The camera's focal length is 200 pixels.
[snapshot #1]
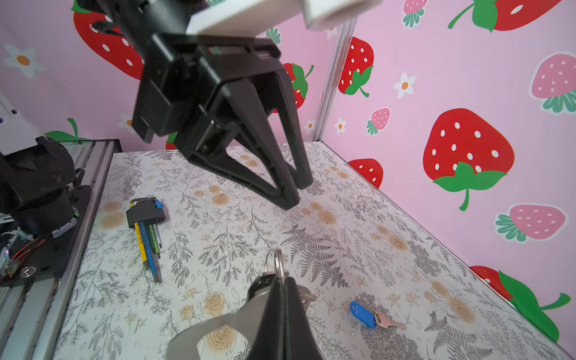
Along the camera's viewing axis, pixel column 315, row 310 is 33 cm out.
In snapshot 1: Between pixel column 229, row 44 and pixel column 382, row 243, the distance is 49 cm.
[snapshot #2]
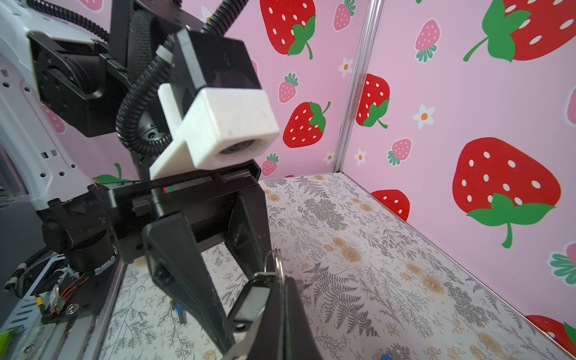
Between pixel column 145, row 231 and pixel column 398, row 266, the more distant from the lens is pixel column 398, row 266.
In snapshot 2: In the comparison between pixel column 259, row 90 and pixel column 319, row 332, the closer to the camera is pixel column 259, row 90.
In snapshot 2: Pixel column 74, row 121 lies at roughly 17 cm from the camera.
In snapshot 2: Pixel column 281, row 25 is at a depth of 61 cm.
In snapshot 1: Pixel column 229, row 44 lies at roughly 12 cm from the camera.
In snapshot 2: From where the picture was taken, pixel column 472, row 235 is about 49 cm away.
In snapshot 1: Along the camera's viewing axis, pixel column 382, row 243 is 47 cm out.
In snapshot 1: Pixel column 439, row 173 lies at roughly 52 cm from the camera.
